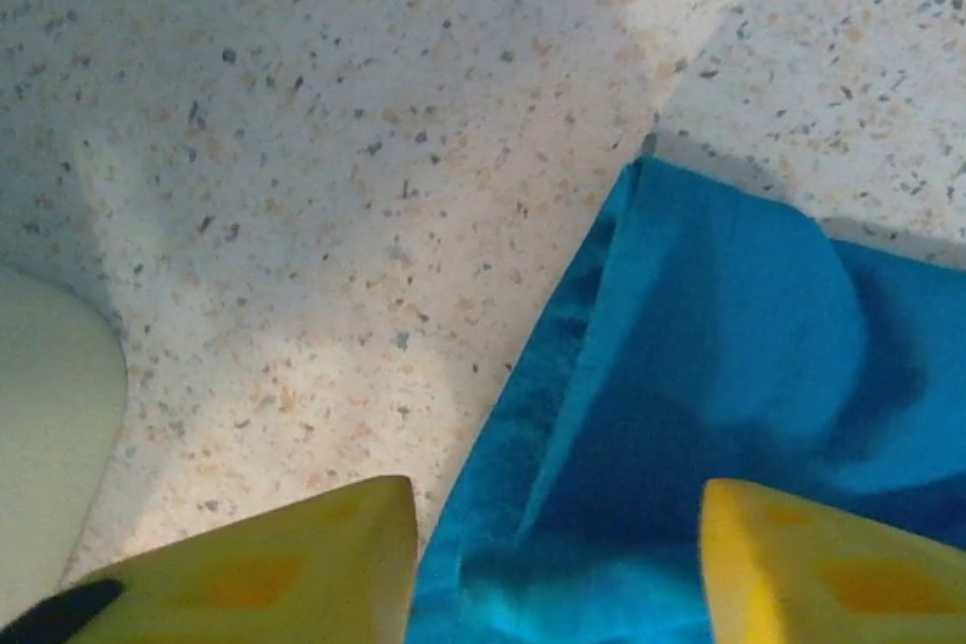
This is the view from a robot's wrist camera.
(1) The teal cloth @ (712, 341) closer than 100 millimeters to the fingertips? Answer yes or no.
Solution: Yes.
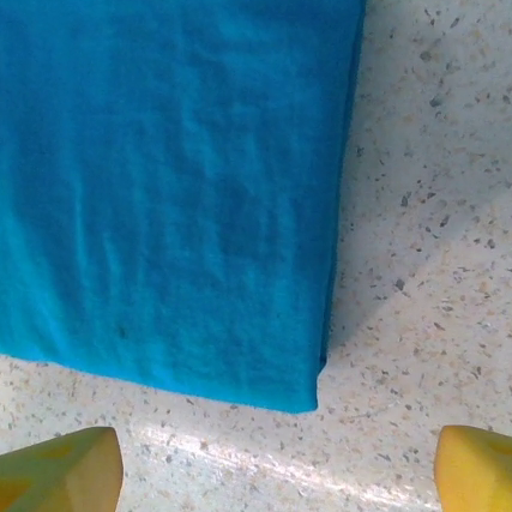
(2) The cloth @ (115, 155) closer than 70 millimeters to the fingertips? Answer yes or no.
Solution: No.
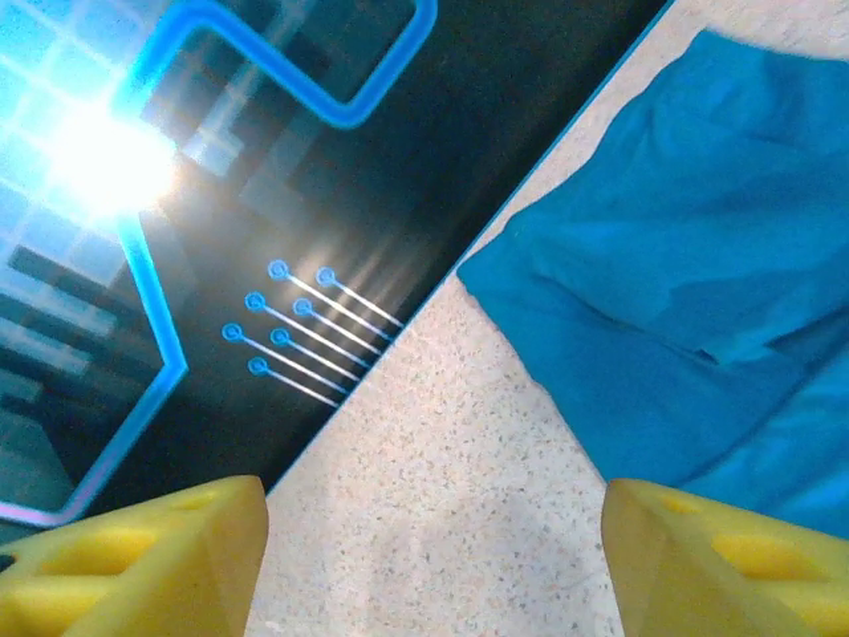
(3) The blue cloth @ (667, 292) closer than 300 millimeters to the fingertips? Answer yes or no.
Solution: Yes.
